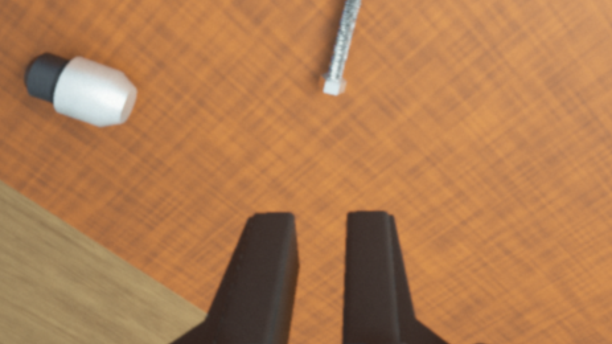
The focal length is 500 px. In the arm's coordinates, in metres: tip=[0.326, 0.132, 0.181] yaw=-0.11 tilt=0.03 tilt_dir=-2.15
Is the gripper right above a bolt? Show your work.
Bolt: at (343, 43)
Spot straight below the gripper: (341, 74)
Offset right in the image ≈ 0.001 m
Offset up in the image ≈ 0.015 m
Image right, in the arm's axes = (cos(yaw), sin(yaw)) = (cos(-0.11), sin(-0.11)) = (0.994, -0.110)
Image up, in the arm's axes = (-sin(yaw), cos(yaw)) = (0.110, 0.994)
Move = offset right × image right + offset up × image up = 0.001 × (0.994, -0.110) + 0.015 × (0.110, 0.994) = (0.003, 0.015) m
Goal = tip + move = (0.326, 0.132) + (0.003, 0.015) = (0.329, 0.147) m
Distance to move = √(0.003² + 0.015²) = 0.015 m
Lined up (within 0.02 m)? 0.015 < 0.02, so yes
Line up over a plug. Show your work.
Plug: at (81, 89)
Spot straight below the gripper: (341, 74)
Offset right in the image ≈ -0.096 m
Offset up in the image ≈ 0.004 m
Image right, in the arm's axes = (cos(yaw), sin(yaw)) = (cos(-0.11), sin(-0.11)) = (0.994, -0.110)
Image up, in the arm's axes = (-sin(yaw), cos(yaw)) = (0.110, 0.994)
Move = offset right × image right + offset up × image up = -0.096 × (0.994, -0.110) + 0.004 × (0.110, 0.994) = (-0.095, 0.015) m
Goal = tip + move = (0.326, 0.132) + (-0.095, 0.015) = (0.231, 0.147) m
Distance to move = √((-0.095)² + 0.015²) = 0.096 m
Lined up already (within 0.02 m)? 0.096 ≥ 0.02, so no
